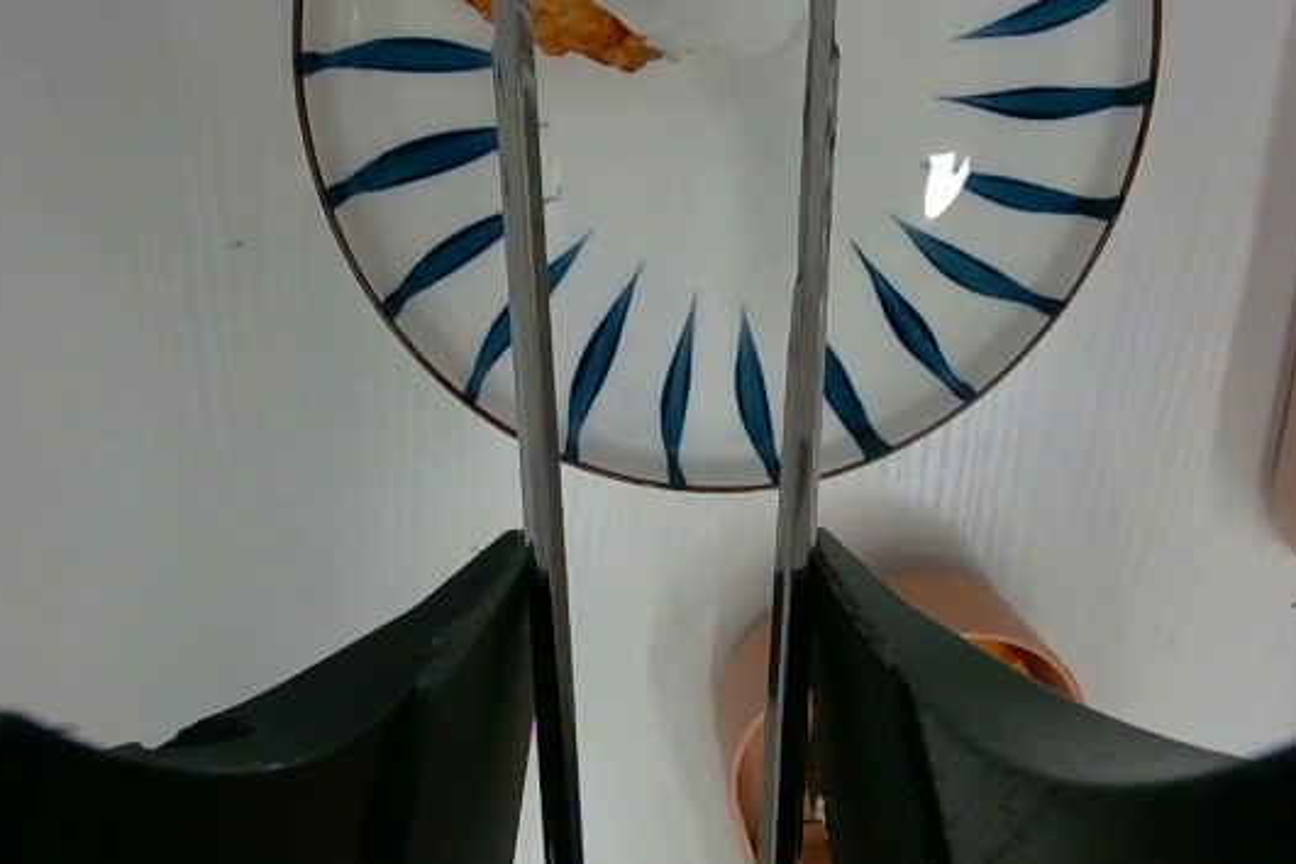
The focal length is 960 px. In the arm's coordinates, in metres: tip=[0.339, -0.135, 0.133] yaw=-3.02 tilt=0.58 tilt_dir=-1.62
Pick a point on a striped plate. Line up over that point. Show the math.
Striped plate: at (997, 32)
Where the gripper would land: (624, 381)
Error right in the picture ≈ 0.093 m
Error up in the picture ≈ 0.085 m
Picture right, in the arm's axes = (cos(yaw), sin(yaw)) = (cos(-3.02), sin(-3.02)) = (-0.993, -0.121)
Picture up, in the arm's axes = (-sin(yaw), cos(yaw)) = (0.121, -0.993)
Move = error right × picture right + error up × picture up = 0.093 × (-0.993, -0.121) + 0.085 × (0.121, -0.993) = (-0.082, -0.096) m
Target = tip + move = (0.339, -0.135) + (-0.082, -0.096) = (0.257, -0.231) m
Length of the move = √((-0.082)² + (-0.096)²) = 0.126 m
Lined up to begin with (within 0.02 m)? 0.126 ≥ 0.02, so no
